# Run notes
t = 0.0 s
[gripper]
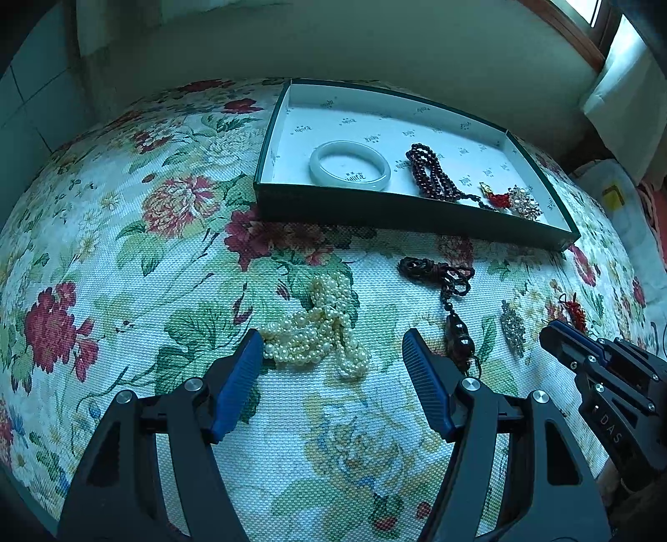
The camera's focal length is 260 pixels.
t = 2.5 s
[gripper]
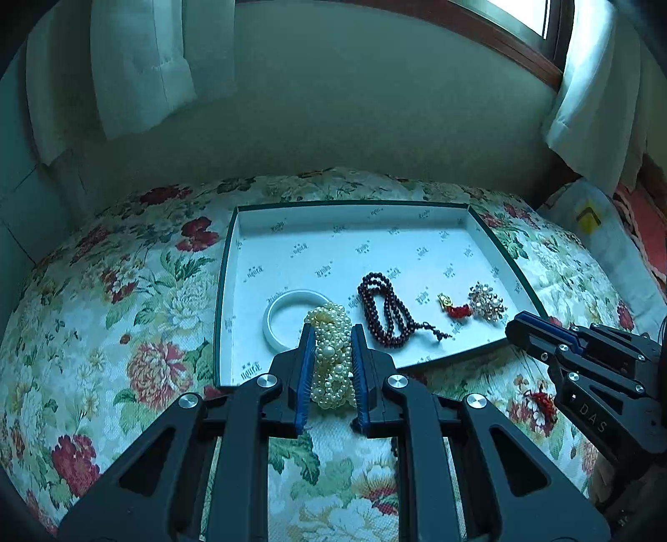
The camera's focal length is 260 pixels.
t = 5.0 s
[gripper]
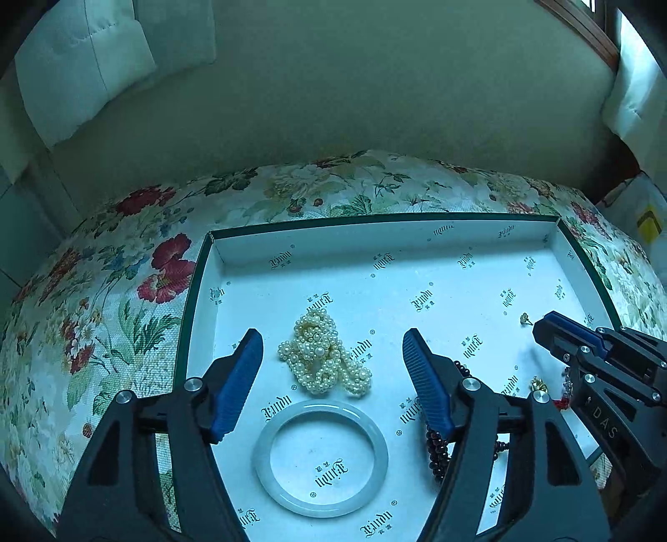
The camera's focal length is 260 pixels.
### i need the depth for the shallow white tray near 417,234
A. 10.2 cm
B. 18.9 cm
B. 18.9 cm

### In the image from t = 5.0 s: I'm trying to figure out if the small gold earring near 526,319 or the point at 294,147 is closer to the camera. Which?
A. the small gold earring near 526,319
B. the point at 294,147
A. the small gold earring near 526,319

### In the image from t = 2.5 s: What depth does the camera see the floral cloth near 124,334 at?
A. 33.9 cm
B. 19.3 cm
B. 19.3 cm

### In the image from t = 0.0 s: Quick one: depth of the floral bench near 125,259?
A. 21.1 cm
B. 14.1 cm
B. 14.1 cm

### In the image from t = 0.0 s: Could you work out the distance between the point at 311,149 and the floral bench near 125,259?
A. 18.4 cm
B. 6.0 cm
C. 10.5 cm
A. 18.4 cm

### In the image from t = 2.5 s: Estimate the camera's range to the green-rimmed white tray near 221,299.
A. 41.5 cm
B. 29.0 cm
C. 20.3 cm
C. 20.3 cm

